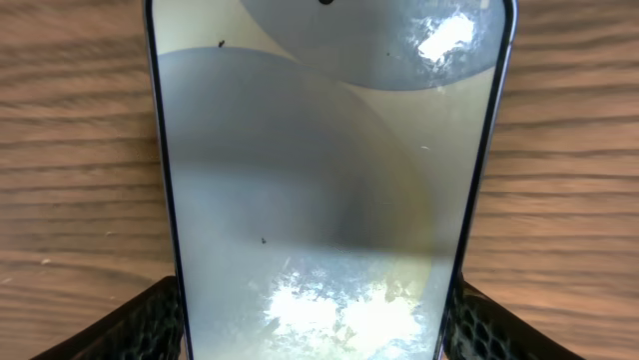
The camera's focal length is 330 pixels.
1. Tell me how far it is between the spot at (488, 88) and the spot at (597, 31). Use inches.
Around 1.8 inches, point to point.
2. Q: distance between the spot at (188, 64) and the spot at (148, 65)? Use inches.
Around 1.2 inches.
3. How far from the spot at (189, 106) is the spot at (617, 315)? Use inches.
The distance is about 6.7 inches.
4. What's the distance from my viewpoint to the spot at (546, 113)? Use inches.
Roughly 3.7 inches from the viewpoint.
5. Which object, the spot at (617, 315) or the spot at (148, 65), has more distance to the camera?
The spot at (617, 315) is further away.
